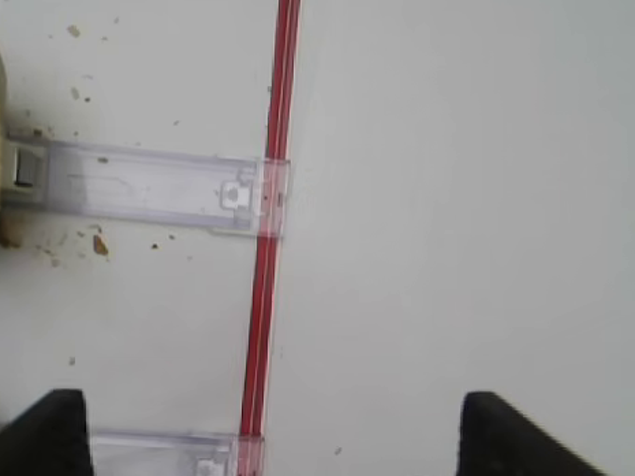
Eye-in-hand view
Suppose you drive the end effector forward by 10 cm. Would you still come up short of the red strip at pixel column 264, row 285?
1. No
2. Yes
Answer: 2
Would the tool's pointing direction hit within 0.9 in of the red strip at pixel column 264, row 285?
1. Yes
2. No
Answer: 2
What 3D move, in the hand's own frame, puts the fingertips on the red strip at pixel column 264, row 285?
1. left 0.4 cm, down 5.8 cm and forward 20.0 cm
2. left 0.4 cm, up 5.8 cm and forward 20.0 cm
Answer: 1
